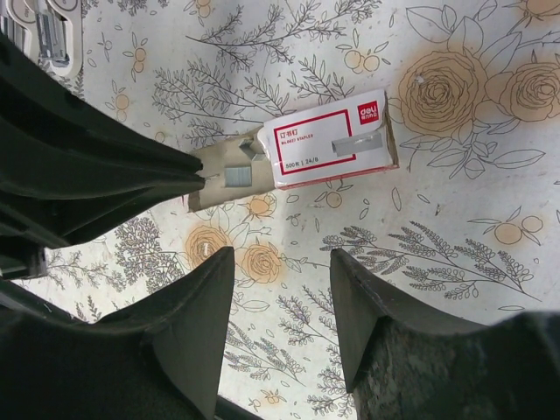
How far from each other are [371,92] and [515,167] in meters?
0.078

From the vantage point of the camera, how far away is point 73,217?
15.6 centimetres

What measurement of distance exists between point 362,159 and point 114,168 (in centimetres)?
11.8

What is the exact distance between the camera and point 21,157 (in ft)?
0.344

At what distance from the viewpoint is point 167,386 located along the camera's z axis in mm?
66

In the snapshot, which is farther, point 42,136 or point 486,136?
point 486,136

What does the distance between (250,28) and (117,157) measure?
111mm

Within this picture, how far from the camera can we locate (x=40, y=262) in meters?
0.165

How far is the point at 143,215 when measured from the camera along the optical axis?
25.9 centimetres

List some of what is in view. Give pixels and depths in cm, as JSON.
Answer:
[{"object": "box", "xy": [332, 140], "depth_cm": 18.1}]

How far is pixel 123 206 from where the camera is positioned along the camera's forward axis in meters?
0.184

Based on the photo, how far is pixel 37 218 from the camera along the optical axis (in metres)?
0.133

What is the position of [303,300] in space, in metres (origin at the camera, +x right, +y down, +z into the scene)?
(0.013, 0.055, 0.217)

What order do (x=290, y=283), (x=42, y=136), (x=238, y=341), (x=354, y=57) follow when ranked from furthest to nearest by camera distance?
1. (x=238, y=341)
2. (x=290, y=283)
3. (x=354, y=57)
4. (x=42, y=136)

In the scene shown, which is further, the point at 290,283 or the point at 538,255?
the point at 290,283

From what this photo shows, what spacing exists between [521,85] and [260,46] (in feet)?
0.451

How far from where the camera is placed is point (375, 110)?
171 millimetres

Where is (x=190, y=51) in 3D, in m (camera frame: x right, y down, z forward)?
(-0.060, -0.106, 0.221)
